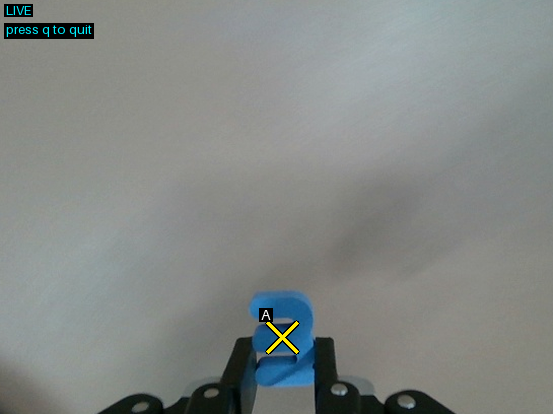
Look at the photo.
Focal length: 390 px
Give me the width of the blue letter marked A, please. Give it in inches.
0.9 inches
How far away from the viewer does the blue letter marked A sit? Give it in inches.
5.8 inches
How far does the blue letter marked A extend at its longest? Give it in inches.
1.4 inches
